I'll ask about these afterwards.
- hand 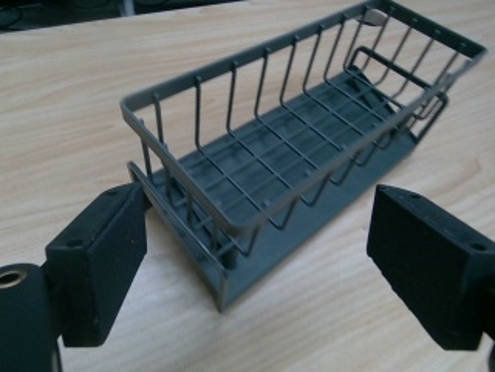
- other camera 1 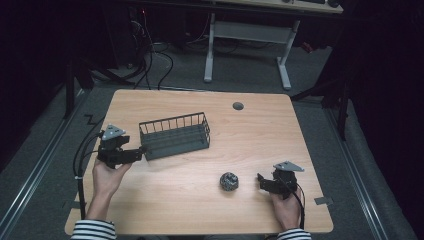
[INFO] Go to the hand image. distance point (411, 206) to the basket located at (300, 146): 19.3 cm
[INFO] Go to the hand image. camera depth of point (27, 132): 26.8 cm
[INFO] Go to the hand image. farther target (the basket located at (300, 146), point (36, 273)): the basket located at (300, 146)
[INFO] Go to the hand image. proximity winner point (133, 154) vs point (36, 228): point (36, 228)
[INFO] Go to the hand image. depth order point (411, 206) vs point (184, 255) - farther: point (184, 255)
